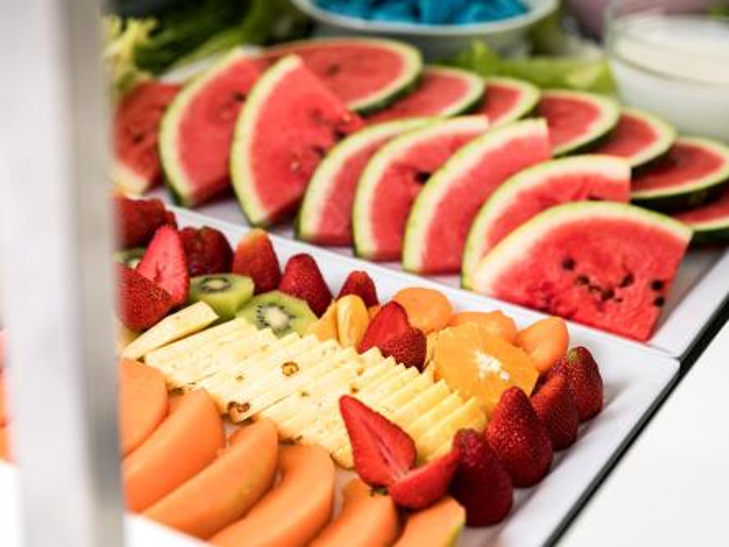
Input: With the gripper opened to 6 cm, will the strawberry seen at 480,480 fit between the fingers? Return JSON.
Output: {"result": true}
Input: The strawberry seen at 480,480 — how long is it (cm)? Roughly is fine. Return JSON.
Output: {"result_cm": 4}
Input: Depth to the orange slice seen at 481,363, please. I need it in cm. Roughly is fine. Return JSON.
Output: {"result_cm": 83}
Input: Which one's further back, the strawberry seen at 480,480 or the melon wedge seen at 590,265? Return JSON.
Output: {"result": "melon wedge"}
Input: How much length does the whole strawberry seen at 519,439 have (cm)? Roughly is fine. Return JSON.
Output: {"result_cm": 5}
